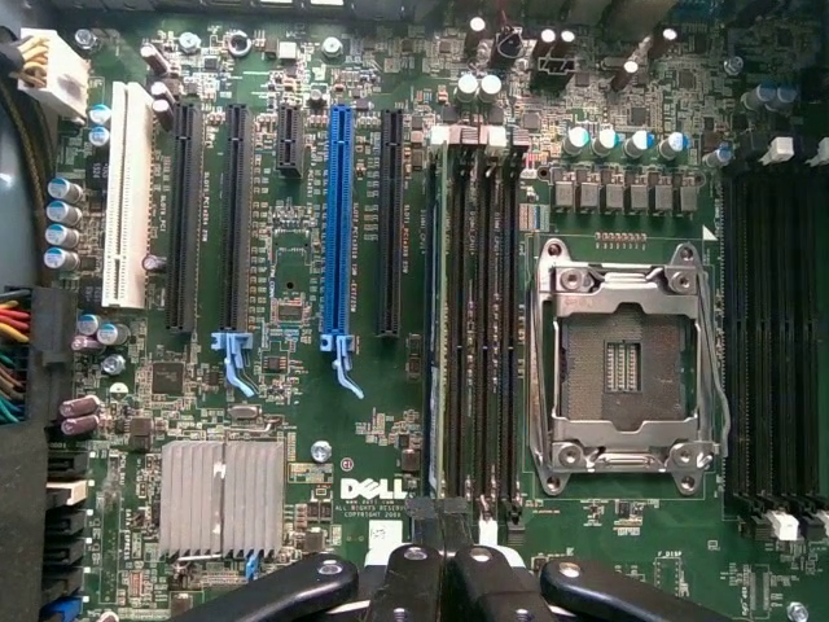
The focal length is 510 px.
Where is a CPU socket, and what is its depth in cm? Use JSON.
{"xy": [623, 363], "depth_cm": 20.8}
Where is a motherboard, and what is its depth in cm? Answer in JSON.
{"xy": [487, 259], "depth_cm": 20.8}
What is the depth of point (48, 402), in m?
0.186
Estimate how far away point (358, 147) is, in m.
0.210
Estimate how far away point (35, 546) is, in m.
0.171
